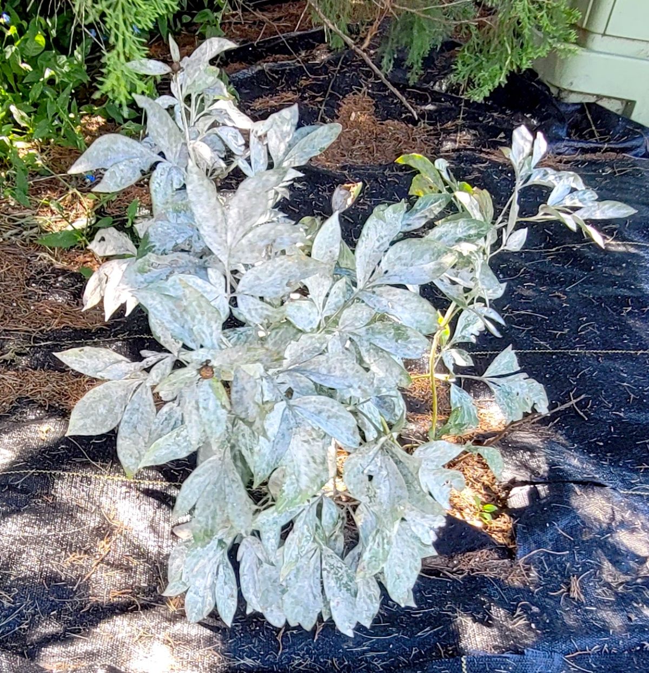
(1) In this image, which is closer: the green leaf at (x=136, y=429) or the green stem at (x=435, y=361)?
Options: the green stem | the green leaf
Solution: the green leaf
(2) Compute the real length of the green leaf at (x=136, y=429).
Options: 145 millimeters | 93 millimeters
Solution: 93 millimeters
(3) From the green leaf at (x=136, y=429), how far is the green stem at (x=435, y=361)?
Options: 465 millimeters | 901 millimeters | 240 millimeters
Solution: 465 millimeters
